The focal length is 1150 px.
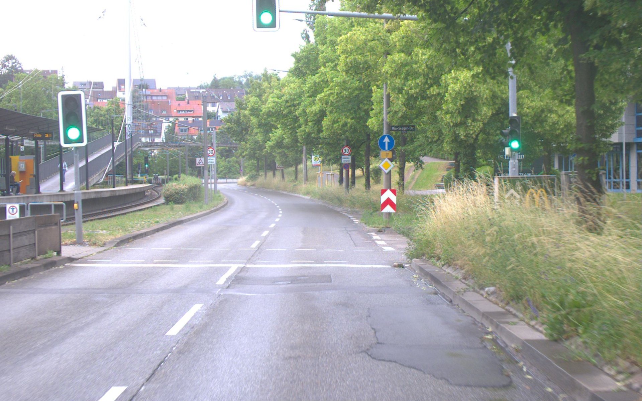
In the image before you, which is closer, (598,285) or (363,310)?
(598,285)

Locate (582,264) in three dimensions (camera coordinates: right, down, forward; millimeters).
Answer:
(2245, 574, 9748)

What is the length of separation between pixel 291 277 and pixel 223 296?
378 centimetres

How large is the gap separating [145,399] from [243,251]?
1871cm

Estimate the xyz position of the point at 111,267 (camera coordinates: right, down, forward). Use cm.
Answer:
(-401, 136, 2212)

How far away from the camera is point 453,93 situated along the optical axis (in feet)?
121

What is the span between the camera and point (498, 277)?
46.9 ft

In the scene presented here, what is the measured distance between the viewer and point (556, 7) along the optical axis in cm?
1447

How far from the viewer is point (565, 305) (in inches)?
383

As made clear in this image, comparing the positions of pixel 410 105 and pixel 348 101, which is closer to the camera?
pixel 410 105

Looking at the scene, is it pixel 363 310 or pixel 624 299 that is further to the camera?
pixel 363 310

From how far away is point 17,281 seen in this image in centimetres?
1787

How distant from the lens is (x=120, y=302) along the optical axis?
15.5 metres

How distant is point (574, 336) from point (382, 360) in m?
1.70

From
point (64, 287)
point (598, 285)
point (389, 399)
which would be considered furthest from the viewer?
point (64, 287)

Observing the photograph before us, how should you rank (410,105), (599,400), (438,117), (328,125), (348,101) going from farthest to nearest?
1. (328,125)
2. (348,101)
3. (438,117)
4. (410,105)
5. (599,400)

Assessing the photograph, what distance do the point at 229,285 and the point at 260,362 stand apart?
7879 millimetres

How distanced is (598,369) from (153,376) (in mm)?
3583

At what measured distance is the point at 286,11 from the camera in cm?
2732

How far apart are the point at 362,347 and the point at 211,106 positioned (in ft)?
170

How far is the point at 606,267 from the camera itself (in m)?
8.66

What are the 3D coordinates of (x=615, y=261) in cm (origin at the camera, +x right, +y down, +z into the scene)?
(227, 49, 879)

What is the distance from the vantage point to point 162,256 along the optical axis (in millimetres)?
25510
